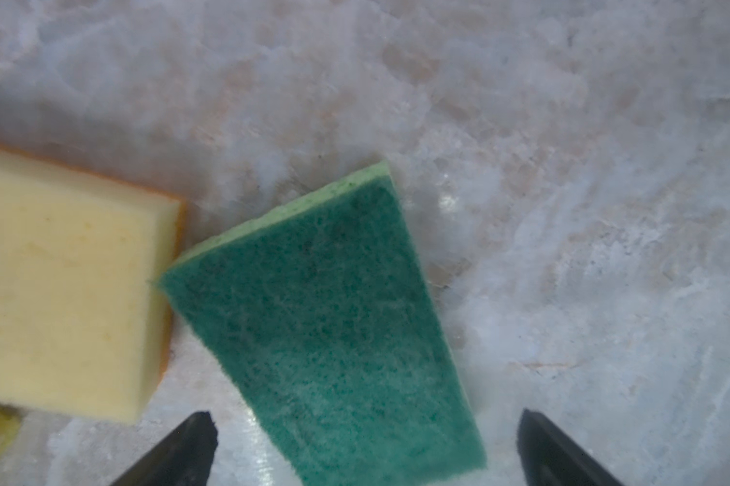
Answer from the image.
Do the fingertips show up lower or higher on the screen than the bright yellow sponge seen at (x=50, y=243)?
The fingertips are lower in the picture.

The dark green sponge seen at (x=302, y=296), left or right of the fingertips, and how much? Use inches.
Around 0.7 inches left.

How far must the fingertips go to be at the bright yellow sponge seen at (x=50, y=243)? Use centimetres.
The fingertips are 9.5 centimetres from the bright yellow sponge seen at (x=50, y=243).

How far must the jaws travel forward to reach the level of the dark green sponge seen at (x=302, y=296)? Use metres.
0.015 metres along the approach axis.

